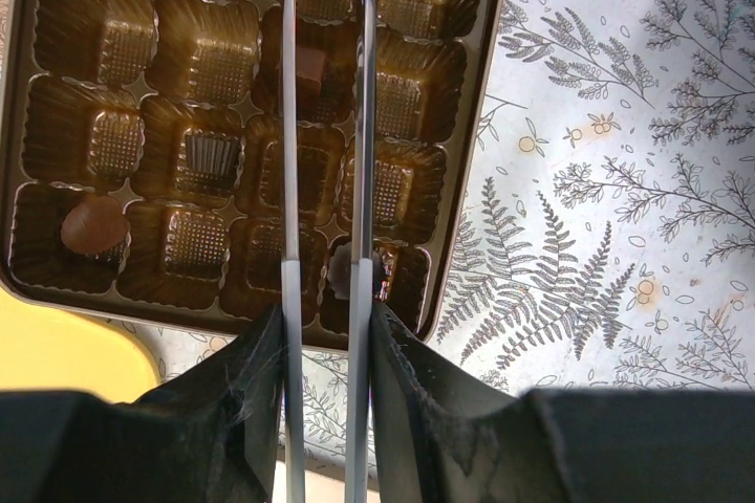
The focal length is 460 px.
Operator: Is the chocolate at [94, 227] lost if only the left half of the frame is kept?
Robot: no
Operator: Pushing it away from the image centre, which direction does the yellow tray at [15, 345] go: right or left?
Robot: left
